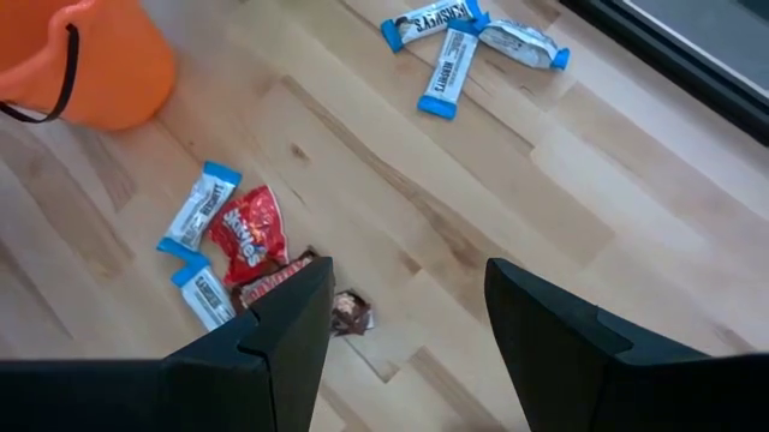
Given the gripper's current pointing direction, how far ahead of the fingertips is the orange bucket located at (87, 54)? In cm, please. 19.8 centimetres along the approach axis.
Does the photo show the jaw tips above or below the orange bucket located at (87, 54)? The jaw tips appear below the orange bucket located at (87, 54) in the photo.
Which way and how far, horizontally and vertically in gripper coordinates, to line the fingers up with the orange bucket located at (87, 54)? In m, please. The gripper should go 0.218 metres left and 0.065 metres up.
